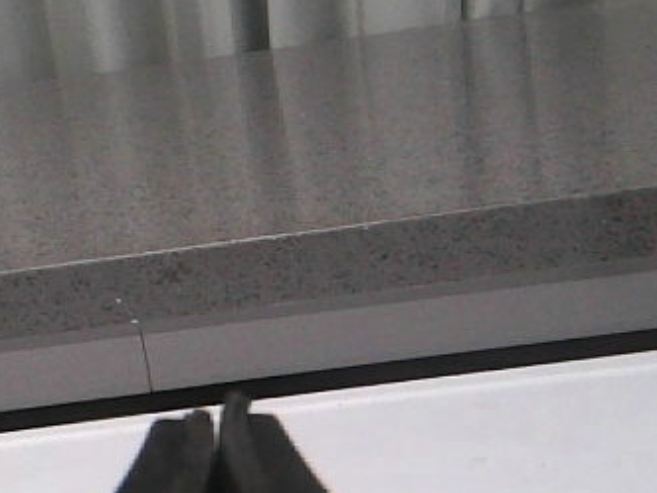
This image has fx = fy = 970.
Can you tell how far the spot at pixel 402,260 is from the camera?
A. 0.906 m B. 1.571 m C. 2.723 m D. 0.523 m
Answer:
D.
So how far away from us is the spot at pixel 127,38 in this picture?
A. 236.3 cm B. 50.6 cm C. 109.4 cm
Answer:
C.
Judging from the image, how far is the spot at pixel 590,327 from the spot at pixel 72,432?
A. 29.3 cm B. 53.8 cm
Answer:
A.
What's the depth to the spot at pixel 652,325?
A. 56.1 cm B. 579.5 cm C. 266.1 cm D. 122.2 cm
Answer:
A.
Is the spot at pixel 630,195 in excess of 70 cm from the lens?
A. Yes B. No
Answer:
B.
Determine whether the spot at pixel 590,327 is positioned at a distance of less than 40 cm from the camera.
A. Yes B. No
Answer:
B.
